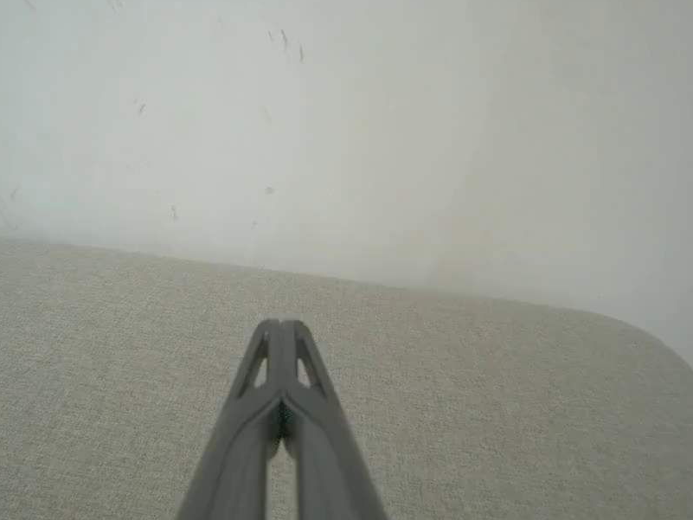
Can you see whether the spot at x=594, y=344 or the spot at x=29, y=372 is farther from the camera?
the spot at x=594, y=344
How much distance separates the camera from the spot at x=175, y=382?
26.6 cm
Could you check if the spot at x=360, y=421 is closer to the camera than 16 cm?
no
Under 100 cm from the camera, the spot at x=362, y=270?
yes
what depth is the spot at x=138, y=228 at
53.8 cm
